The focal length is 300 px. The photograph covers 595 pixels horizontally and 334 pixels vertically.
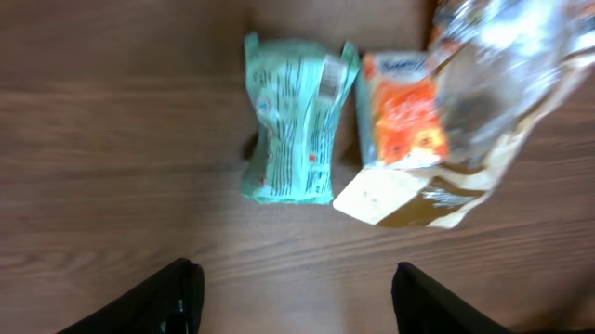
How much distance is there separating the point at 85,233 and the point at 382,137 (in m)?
0.285

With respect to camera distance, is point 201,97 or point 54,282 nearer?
point 201,97

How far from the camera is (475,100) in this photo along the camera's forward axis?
0.670ft

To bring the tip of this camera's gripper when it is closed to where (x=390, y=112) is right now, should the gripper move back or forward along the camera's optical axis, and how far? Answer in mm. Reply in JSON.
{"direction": "forward", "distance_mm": 88}

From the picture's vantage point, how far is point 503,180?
27.8 centimetres

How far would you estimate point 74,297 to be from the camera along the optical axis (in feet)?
1.082

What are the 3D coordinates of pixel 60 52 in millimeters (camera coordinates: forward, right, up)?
(203, -162, 79)

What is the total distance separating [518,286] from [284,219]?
0.991ft

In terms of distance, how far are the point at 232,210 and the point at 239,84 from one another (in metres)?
0.117

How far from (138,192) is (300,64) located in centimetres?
18.1

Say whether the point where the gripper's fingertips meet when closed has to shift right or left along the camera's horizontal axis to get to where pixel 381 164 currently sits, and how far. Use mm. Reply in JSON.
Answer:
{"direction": "right", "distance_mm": 53}

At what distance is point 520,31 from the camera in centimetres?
16.9

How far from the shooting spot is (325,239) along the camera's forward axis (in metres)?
0.304

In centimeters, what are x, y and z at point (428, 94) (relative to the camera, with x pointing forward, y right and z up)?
(18.4, 7.9, 4.5)

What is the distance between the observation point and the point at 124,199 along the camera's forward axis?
0.875 ft

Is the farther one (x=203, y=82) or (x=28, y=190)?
(x=28, y=190)

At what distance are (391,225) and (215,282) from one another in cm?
20.3

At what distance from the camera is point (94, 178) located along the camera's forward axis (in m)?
0.254

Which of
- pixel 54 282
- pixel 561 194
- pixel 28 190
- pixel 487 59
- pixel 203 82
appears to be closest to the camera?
pixel 487 59

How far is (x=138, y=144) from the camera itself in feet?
0.787

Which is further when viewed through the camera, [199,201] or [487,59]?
[199,201]

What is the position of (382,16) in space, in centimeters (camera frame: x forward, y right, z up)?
(20.2, 5.6, 10.2)

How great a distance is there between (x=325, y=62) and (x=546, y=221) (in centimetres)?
29.0

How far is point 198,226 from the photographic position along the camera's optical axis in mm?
287

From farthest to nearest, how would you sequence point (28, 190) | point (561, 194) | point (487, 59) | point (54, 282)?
point (54, 282) → point (561, 194) → point (28, 190) → point (487, 59)

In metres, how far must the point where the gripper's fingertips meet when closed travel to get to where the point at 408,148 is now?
0.123

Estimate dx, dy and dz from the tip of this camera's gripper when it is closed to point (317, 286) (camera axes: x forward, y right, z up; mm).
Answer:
(245, 22, -100)
